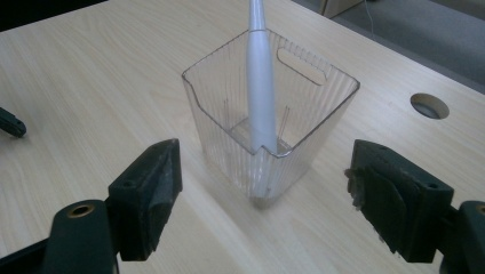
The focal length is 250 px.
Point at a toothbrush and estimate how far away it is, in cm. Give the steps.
Location: (260, 97)
Endpoints: (247, 77), (272, 76)
Apparent size = √((272 − 247)² + (77 − 76)²) = 25 px
Physical size ≈ 2.2 cm
Depth = focal length × physical size ÷ apparent size = 250 × 2.2 ÷ 25 = 22.0 cm
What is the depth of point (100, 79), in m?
0.349
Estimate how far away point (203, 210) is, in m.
0.241
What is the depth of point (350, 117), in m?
0.318
